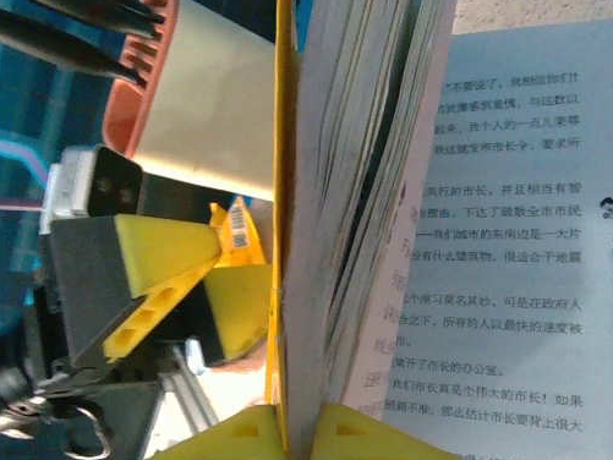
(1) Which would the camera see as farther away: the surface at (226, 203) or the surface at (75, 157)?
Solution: surface at (226, 203)
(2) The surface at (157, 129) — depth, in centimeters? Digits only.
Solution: 34.9
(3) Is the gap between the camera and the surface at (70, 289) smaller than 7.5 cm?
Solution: no
